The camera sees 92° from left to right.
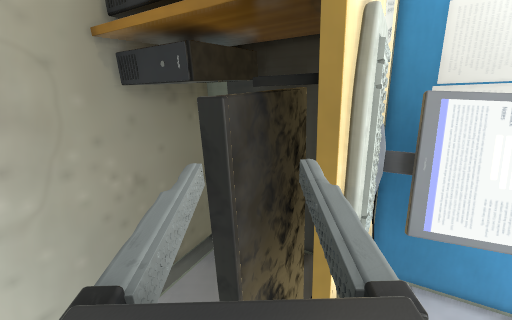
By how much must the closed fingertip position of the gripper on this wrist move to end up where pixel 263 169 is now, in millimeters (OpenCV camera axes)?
(13, 4, 165)

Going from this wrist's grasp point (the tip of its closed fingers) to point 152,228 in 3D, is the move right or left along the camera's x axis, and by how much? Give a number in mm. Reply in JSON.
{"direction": "left", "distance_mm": 39}

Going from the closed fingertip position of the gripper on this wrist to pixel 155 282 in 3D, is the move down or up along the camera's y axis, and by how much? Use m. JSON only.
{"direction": "down", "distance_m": 0.035}

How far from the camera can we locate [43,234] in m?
0.666

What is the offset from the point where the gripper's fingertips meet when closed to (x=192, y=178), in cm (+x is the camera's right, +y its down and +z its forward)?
(-3.4, 0.2, -2.4)

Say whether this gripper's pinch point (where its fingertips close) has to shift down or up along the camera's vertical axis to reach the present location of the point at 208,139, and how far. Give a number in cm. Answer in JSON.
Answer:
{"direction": "up", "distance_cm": 2.9}

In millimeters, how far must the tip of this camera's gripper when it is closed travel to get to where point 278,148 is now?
203

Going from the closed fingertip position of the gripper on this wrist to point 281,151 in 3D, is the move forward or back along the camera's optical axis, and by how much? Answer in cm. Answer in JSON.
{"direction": "forward", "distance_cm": 20.9}

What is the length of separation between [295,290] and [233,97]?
17.51 inches

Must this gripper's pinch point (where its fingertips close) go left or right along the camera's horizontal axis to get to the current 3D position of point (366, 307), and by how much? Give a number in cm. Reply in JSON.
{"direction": "right", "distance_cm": 2.8}

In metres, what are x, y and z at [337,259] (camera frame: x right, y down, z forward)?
(0.029, 0.035, 0.086)

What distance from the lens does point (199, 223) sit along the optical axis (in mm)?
1209

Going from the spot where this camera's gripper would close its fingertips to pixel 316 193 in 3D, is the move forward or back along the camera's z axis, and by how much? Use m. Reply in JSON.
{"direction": "back", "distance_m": 0.046}

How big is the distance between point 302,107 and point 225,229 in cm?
26.0

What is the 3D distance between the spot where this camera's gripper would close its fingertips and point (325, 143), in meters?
0.117

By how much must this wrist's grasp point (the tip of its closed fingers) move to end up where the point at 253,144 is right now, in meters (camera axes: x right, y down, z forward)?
(0.000, -0.028, 0.134)

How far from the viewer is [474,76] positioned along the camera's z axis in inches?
26.28

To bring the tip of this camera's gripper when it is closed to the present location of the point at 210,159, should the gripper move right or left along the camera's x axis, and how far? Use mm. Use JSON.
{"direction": "left", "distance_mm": 44}

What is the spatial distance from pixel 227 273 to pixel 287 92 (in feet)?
0.860

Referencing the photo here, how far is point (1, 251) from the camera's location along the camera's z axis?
1.960 ft
